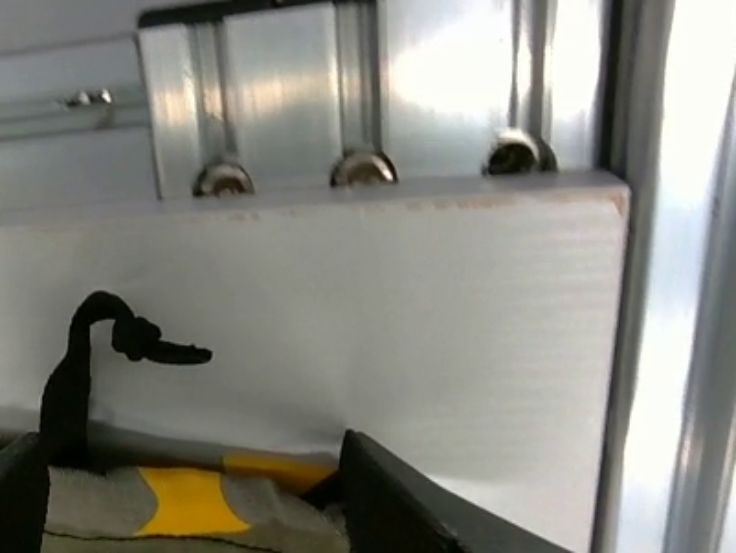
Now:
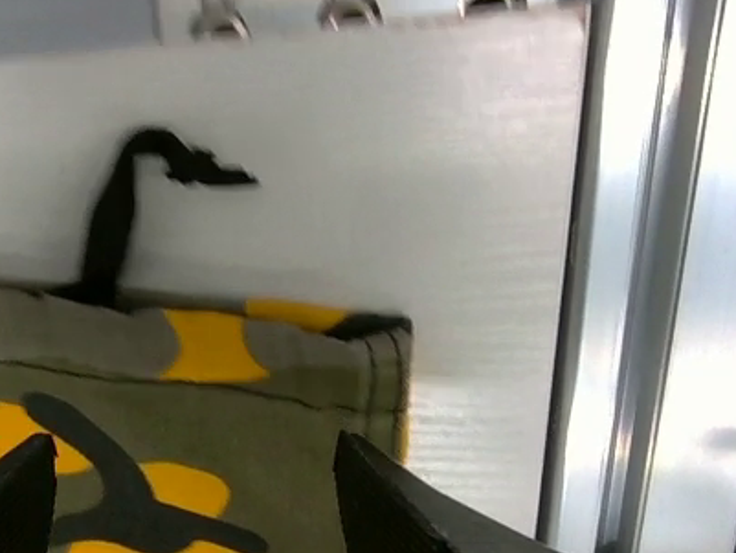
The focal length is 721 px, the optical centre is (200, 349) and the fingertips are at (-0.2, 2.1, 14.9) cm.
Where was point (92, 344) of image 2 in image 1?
[67, 504]
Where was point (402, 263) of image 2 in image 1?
[399, 427]
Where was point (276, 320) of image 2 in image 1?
[255, 476]
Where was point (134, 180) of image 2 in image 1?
[90, 349]
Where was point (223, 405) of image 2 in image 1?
out of view
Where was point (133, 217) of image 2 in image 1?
[91, 386]
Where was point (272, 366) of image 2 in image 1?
[253, 520]
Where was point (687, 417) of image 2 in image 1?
out of view
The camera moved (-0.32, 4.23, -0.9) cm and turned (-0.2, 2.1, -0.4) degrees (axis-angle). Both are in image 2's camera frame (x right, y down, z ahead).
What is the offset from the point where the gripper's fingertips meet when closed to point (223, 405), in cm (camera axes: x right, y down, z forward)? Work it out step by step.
Same point in image 1: out of view, so can't triangulate
Depth by eye ≈ 17.8 cm
Right of the camera = (x - centre x) * depth / focal length = (223 - 200) * 17.8 / 721 = 0.6 cm
Down from the camera = (y - centre y) * depth / focal length = (405 - 349) * 17.8 / 721 = 1.4 cm
Offset = (right, down, depth) - fingertips = (0.6, 1.4, 17.8) - (-0.2, 2.1, 14.9) = (0.8, -0.7, 2.9) cm
Is that point where the fingertips would close? no
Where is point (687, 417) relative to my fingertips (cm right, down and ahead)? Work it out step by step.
Same point in image 1: out of view, so can't triangulate
Depth by eye ≈ 15.6 cm
Right of the camera ≈ 10.7 cm
Down from the camera ≈ 1.5 cm
Offset = (right, down, depth) - fingertips = (10.7, 1.5, 15.6) - (-0.2, 2.1, 14.9) = (10.9, -0.6, 0.7) cm
Is that point where the fingertips would close? no
